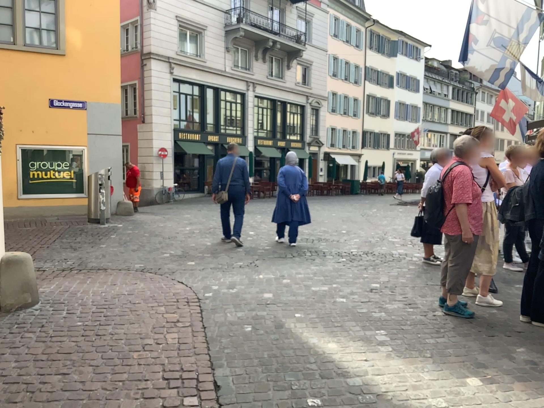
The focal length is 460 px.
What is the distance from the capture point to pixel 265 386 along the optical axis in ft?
9.15

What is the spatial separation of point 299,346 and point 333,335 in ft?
1.07

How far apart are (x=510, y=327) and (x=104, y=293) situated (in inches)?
146

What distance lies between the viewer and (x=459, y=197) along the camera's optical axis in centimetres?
386

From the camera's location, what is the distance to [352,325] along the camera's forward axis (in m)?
3.75

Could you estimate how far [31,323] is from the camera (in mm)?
3723

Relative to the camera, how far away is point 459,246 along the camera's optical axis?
3.95 m

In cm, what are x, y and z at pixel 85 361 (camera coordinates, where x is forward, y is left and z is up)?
(308, 123, -106)

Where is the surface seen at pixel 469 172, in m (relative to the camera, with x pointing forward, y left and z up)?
(3.88, -1.72, 0.27)

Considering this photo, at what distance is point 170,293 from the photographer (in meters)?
4.67

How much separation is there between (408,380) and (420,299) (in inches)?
65.5

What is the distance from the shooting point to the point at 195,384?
2.82 metres

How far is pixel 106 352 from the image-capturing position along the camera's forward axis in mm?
3229

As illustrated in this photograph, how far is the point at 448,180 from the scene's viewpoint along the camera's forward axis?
3.95 metres

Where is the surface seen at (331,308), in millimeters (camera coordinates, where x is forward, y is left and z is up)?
(4184, -587, -953)

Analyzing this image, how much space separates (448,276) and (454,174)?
917 mm
